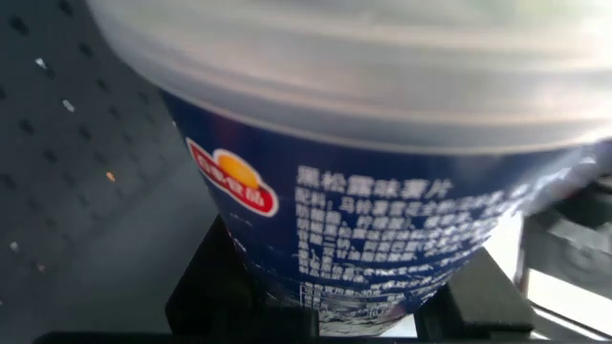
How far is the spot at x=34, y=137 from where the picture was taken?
7.3 inches
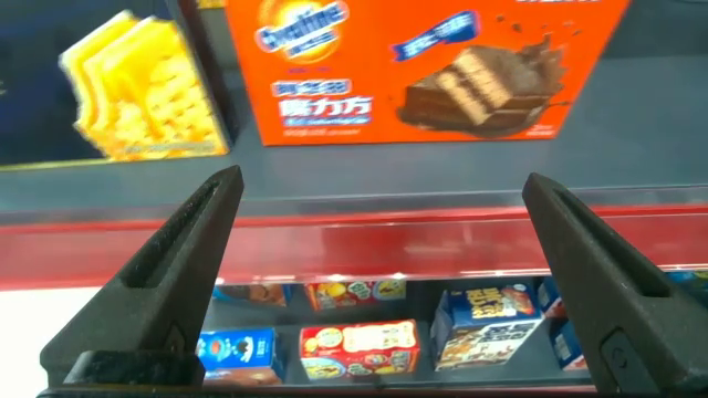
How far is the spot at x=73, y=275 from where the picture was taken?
7.8 inches
